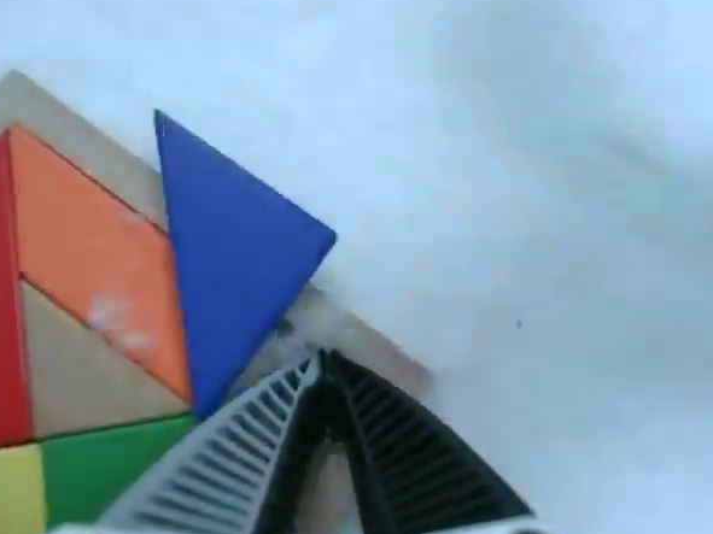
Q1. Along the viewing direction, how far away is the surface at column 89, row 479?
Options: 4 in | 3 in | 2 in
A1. 4 in

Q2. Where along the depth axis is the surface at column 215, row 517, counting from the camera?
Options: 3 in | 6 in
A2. 3 in

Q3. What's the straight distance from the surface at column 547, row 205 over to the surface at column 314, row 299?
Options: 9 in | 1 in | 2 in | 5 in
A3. 2 in

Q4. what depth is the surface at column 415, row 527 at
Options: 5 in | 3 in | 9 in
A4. 3 in

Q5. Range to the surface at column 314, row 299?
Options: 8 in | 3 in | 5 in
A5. 5 in

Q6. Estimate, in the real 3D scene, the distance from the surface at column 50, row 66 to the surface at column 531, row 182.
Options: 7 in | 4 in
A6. 4 in

